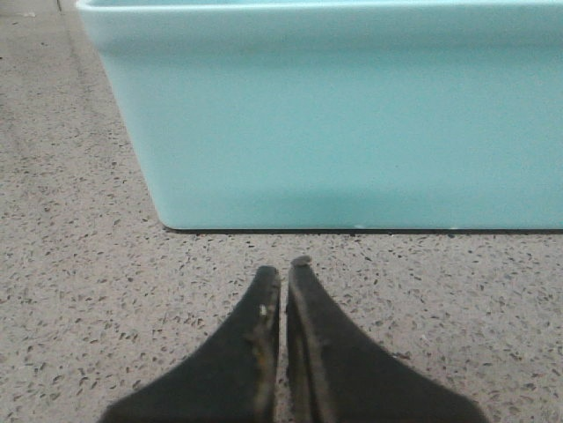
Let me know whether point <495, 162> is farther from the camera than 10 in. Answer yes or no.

No.

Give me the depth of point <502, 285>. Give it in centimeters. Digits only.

17.7

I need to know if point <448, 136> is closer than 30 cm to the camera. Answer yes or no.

Yes.

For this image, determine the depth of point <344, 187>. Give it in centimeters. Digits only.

18.5

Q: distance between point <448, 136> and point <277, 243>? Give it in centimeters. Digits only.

8.6

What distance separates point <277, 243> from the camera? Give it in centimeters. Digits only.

20.0

